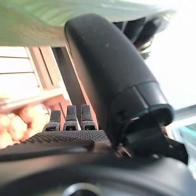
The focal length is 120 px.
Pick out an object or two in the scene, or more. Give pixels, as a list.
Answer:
- cabbage (28, 24)

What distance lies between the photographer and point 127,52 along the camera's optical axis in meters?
0.066

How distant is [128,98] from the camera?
0.055 m

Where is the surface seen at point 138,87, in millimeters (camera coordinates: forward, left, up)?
(57, -18, 5)

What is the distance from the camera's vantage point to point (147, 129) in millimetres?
61

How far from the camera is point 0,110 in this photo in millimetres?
322

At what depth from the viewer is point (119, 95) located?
5.6 centimetres

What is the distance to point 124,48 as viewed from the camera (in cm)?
6.7

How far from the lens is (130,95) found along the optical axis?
0.182 ft

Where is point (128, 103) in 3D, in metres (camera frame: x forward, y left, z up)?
(0.055, -0.013, -0.002)

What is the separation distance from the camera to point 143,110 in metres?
0.053
